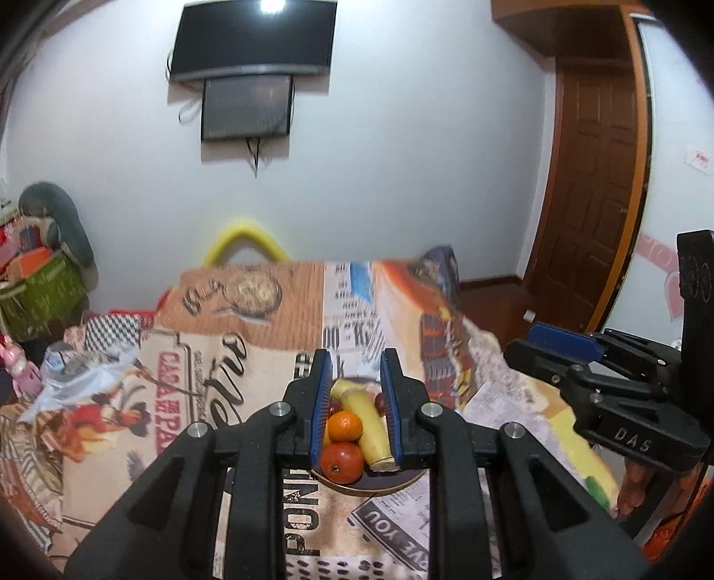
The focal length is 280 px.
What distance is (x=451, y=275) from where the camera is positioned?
59.08 inches

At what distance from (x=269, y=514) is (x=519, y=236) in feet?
7.819

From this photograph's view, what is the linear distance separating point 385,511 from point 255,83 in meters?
1.357

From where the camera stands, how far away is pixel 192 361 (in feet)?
1.252

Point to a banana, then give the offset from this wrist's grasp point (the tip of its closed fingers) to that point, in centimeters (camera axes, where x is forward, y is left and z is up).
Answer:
(366, 420), offset (15.6, -1.0, -11.6)

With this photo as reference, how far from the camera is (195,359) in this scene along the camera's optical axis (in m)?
0.386

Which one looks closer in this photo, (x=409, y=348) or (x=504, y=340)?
(x=409, y=348)

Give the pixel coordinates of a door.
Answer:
[594, 201]

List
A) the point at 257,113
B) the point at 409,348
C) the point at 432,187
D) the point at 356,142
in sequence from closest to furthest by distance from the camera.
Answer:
the point at 409,348 → the point at 257,113 → the point at 356,142 → the point at 432,187

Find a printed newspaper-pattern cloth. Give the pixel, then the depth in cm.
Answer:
(223, 384), 34.3 cm

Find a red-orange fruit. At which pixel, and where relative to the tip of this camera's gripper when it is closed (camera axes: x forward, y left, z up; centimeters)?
[342,462], offset (10.7, 1.5, -14.3)

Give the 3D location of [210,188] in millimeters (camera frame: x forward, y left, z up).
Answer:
(1077, 676, 458)

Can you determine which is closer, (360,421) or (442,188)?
(360,421)

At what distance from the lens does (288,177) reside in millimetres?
1193

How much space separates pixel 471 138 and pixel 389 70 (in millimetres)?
660

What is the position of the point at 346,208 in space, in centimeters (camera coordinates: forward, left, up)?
(136.4, 5.9, 40.3)

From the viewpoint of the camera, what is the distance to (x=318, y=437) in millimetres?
69

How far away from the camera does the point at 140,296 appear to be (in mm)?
1142

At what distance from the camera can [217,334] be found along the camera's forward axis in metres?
0.432

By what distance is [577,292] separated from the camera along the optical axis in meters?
1.559

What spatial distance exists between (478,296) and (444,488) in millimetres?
2064
